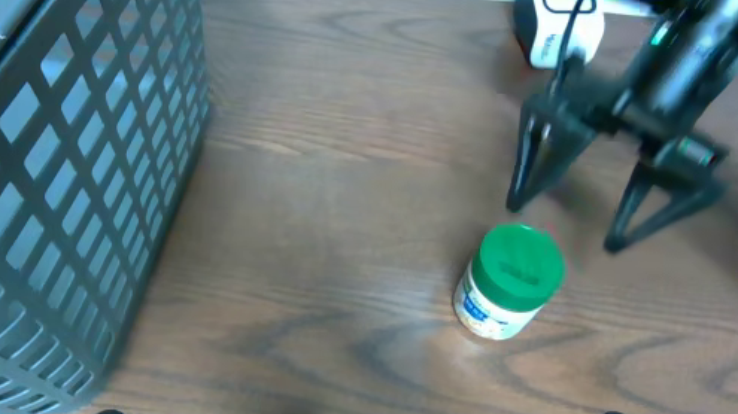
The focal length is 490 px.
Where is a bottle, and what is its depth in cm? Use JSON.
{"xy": [510, 282], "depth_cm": 34.5}
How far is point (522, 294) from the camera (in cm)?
34.2
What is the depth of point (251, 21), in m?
0.62
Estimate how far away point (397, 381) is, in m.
0.40
